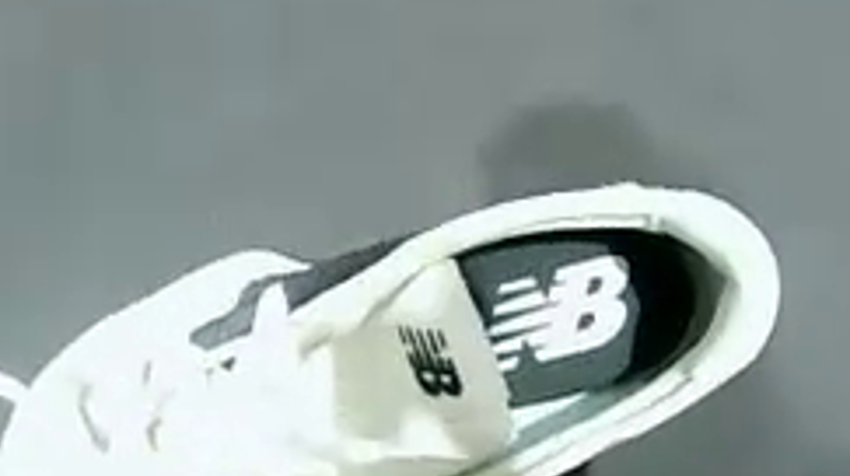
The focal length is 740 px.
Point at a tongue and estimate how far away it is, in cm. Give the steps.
Location: (407, 386)
Opposite edges: (326, 420), (490, 350)
Size in the image = sqrt((490 - 326)**2 + (420 - 350)**2) = 178 px
True size ~ 5.0 cm
Depth = focal length * true size / size in the image = 740 * 5.0 / 178 = 20.8 cm
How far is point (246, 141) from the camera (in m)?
0.292
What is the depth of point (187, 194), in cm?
28.9
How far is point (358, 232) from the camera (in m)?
0.293
